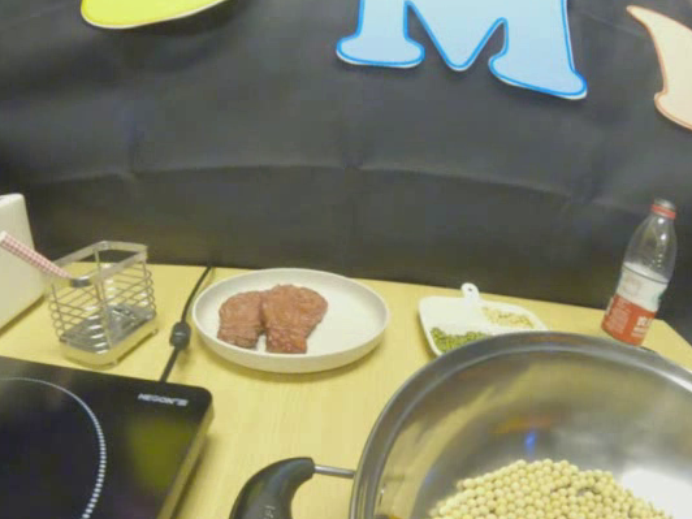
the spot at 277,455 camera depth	27 cm
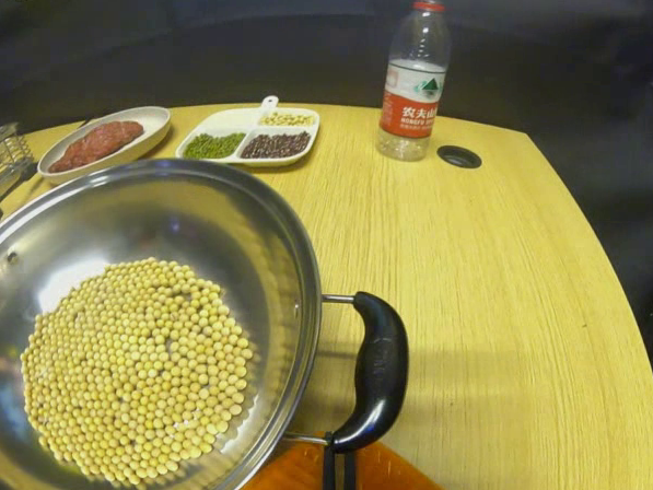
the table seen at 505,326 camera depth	22 cm
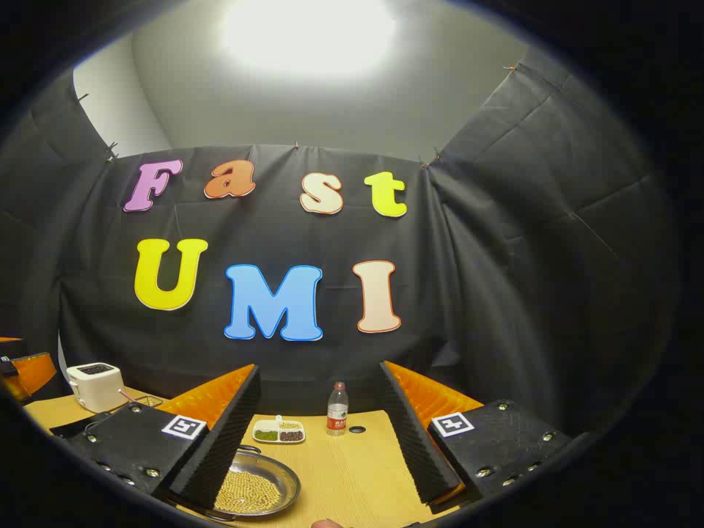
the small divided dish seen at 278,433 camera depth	52 cm
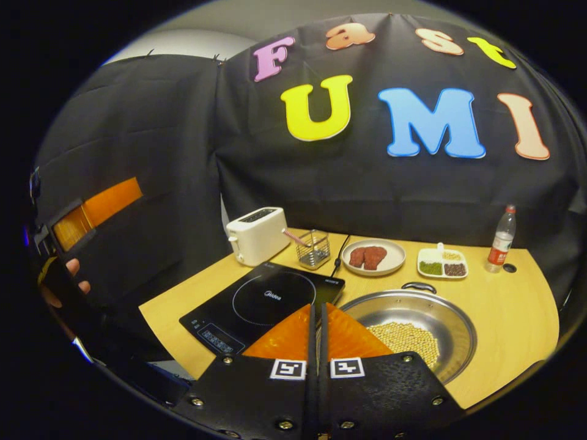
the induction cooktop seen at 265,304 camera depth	40 cm
